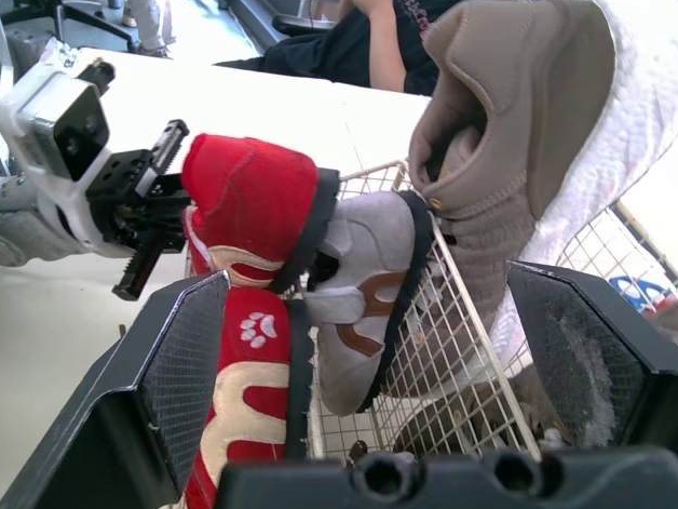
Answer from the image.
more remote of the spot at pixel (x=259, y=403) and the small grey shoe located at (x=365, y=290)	the small grey shoe located at (x=365, y=290)
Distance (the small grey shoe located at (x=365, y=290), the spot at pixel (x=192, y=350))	16.0 centimetres
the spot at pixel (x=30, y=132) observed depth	19.3 centimetres
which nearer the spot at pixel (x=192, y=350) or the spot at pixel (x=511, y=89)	the spot at pixel (x=192, y=350)
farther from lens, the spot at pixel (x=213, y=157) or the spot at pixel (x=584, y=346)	the spot at pixel (x=213, y=157)
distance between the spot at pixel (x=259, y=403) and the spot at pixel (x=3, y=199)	22.9 centimetres
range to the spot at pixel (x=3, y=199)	26.8 centimetres
